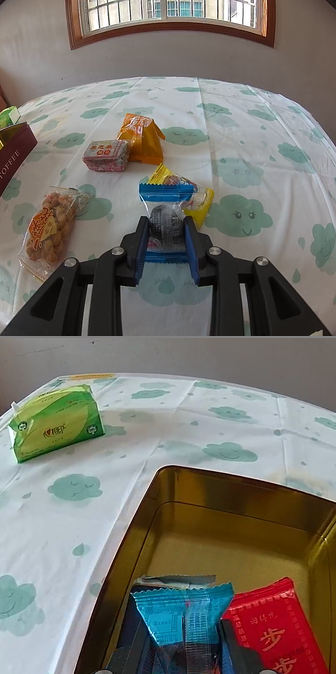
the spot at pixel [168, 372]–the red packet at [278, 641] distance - 1254mm
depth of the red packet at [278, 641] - 127mm
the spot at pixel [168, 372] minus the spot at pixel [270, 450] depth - 808mm
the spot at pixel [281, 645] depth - 125mm
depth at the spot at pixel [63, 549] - 238mm
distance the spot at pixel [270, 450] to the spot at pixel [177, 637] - 312mm
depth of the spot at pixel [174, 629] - 97mm
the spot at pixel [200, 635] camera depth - 95mm
